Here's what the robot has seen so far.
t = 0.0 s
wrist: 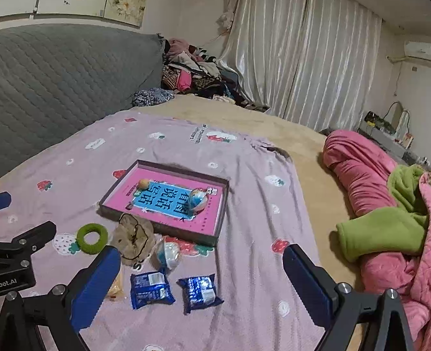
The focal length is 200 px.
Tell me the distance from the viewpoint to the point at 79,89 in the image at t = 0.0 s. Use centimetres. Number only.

75.7

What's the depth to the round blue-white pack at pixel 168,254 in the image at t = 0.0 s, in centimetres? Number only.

32.4

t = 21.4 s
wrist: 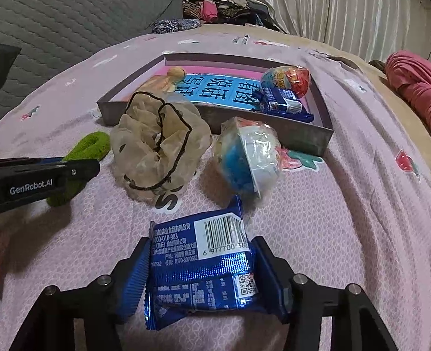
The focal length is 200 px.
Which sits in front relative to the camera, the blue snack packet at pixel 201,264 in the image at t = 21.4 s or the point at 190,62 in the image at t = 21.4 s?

blue snack packet at pixel 201,264 in the image at t = 21.4 s

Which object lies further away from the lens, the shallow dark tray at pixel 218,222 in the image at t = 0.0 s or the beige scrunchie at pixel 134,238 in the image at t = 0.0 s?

shallow dark tray

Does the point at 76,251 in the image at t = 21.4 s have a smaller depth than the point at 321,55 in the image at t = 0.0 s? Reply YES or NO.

YES

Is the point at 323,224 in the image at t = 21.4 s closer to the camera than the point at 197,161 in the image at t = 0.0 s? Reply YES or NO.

YES

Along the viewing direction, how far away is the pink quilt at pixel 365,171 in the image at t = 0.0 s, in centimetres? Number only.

65.5

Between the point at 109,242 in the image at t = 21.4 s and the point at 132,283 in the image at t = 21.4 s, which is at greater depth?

point at 109,242 in the image at t = 21.4 s

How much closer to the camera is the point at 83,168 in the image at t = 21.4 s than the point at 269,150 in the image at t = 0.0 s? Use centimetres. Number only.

74.9

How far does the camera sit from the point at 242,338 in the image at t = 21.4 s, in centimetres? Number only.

7.8

